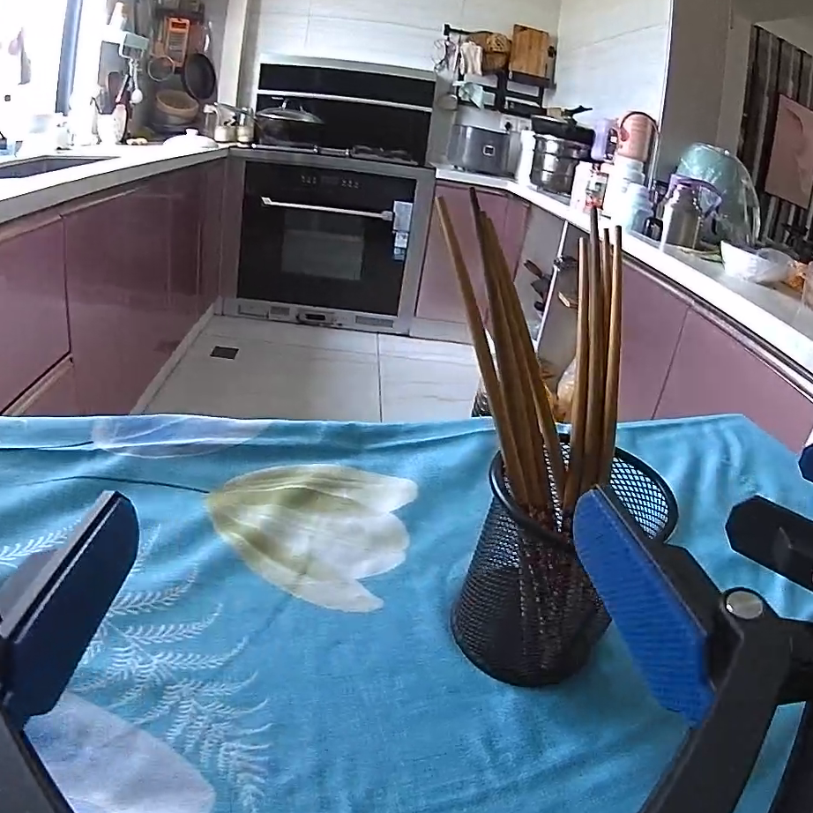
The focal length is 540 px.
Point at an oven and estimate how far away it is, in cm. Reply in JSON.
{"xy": [331, 237], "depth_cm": 242.0}
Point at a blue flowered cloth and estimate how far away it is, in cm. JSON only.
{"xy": [272, 731], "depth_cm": 18.6}
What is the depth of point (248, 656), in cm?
22.1
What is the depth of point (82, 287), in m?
1.131
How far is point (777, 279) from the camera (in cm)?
87.7
